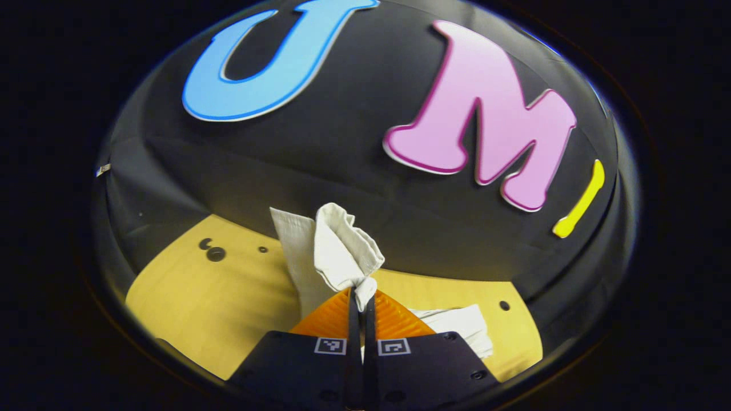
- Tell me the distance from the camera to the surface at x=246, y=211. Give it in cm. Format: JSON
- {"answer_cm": 34.3}
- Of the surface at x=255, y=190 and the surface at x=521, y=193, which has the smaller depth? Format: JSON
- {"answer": "surface at x=521, y=193"}
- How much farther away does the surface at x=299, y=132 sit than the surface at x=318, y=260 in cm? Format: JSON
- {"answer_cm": 6.2}
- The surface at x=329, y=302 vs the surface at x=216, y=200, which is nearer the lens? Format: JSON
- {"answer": "surface at x=329, y=302"}
